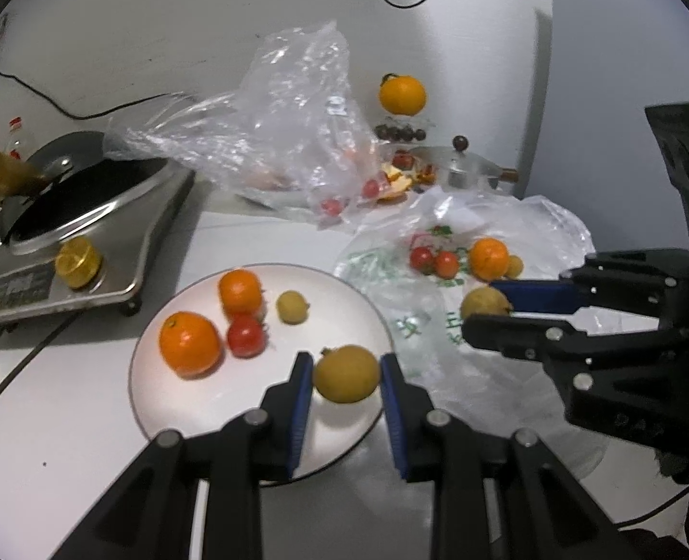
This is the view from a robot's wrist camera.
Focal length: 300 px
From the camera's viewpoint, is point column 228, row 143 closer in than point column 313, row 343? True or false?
False
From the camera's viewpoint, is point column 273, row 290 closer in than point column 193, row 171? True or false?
True
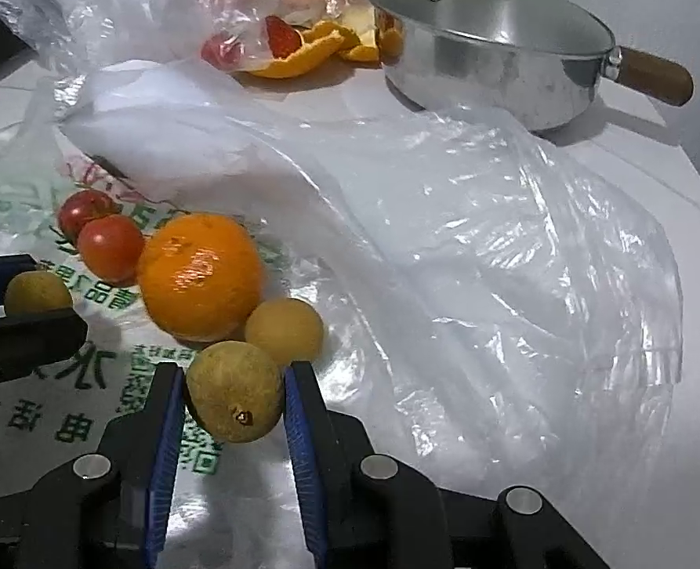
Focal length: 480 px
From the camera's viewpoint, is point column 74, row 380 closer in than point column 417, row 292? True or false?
False
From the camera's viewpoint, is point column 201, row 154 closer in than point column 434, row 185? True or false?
False
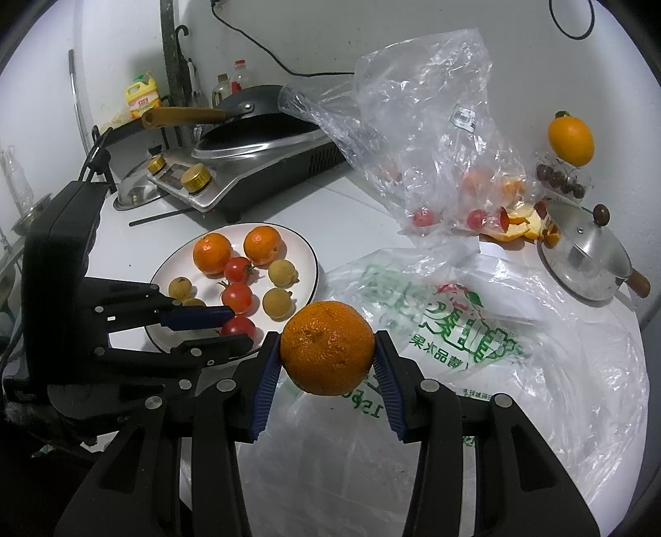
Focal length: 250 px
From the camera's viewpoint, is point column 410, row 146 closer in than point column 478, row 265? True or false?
False
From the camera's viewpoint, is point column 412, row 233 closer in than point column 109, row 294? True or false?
False
